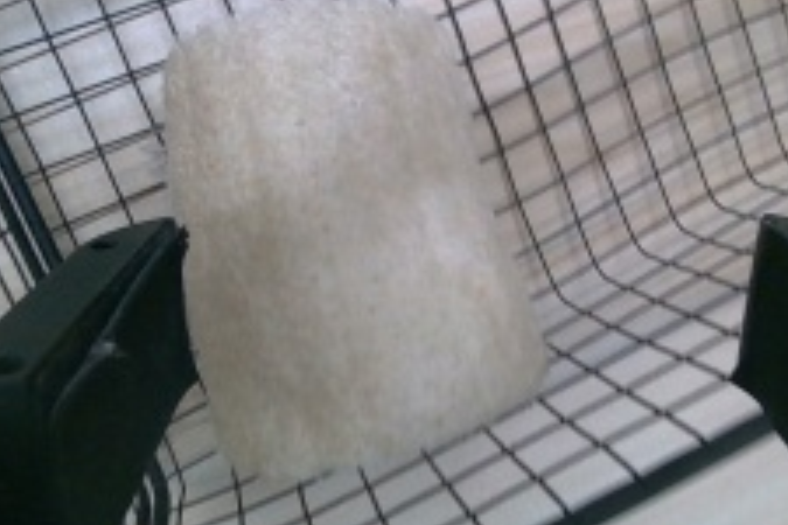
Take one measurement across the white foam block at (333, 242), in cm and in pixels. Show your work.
Actual size ~ 7.6 cm
Endpoints: (260, 10), (401, 454)
Size in pixels = sqrt((401 - 260)**2 + (454 - 10)**2) = 466 px
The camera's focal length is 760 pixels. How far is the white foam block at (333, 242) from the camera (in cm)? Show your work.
Depth = focal length * actual size / size in pixels = 760 * 7.6 / 466 = 12.4 cm
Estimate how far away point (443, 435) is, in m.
0.125
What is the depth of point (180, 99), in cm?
13.1
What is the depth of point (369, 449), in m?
0.123
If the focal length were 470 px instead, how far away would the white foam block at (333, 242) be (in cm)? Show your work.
Depth = focal length * actual size / size in pixels = 470 * 7.6 / 466 = 7.7 cm
